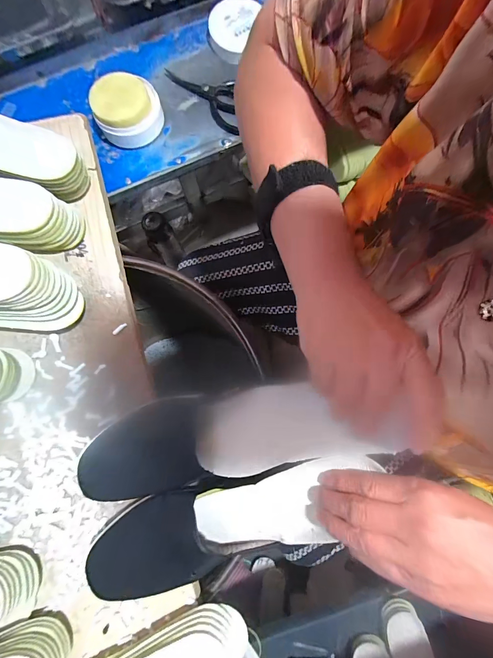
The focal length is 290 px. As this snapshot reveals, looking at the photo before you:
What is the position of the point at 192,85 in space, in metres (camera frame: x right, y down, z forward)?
(-0.092, -0.423, 0.524)

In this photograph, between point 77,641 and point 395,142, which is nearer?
point 395,142

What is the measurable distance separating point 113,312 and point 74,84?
451 millimetres

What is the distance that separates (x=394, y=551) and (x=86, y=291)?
1.397 feet

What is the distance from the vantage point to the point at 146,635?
298 millimetres

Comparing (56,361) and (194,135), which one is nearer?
(56,361)

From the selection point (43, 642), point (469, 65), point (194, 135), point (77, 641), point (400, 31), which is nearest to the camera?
point (469, 65)

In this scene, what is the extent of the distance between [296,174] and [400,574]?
28.3cm

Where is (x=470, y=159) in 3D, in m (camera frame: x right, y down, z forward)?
(0.115, -0.086, 0.146)

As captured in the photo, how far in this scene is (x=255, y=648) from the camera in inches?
18.47

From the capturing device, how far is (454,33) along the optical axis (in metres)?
0.146

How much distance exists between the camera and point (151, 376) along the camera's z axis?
37.3 centimetres

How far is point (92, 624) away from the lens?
310 mm

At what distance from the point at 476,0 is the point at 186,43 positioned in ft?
1.906

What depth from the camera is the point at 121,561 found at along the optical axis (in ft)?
0.939

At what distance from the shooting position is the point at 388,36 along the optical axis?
17.1 centimetres

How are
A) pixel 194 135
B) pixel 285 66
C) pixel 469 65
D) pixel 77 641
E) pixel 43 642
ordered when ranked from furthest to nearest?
pixel 194 135 → pixel 77 641 → pixel 43 642 → pixel 285 66 → pixel 469 65

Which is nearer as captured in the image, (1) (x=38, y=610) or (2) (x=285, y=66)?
(2) (x=285, y=66)

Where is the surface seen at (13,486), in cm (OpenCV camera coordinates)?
(-27.1, 18.5, 33.7)

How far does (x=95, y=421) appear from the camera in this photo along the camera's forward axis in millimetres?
354

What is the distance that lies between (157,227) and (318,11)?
76.9 cm

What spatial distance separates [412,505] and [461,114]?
9.20 inches

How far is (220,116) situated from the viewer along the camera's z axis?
498mm
